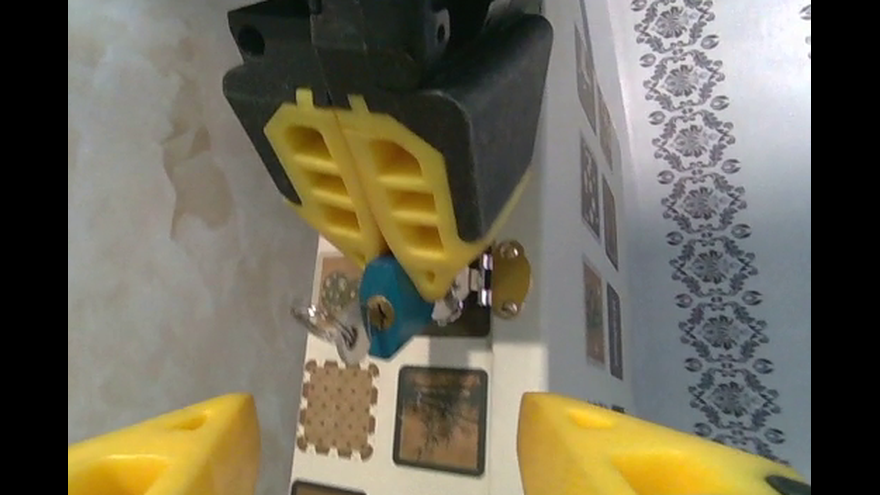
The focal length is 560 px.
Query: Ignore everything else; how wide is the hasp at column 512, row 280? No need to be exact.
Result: 1 centimeter.
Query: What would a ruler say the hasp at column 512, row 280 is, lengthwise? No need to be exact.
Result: 2 centimeters.
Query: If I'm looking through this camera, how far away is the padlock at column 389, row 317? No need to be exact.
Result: 13 centimeters.
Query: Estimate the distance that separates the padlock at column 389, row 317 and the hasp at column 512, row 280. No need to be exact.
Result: 4 centimeters.
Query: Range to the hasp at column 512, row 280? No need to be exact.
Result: 15 centimeters.
